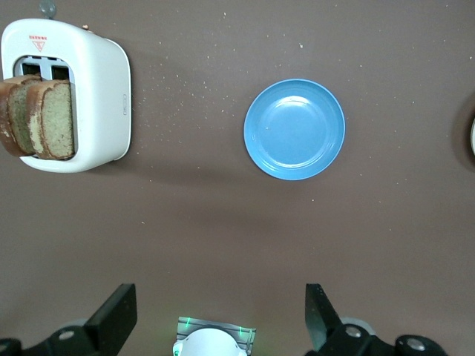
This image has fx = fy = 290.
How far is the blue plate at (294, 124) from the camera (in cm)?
56.6
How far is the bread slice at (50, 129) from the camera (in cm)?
38.3
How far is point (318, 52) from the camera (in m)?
0.55
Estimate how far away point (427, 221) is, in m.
0.63
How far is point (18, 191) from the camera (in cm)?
63.1
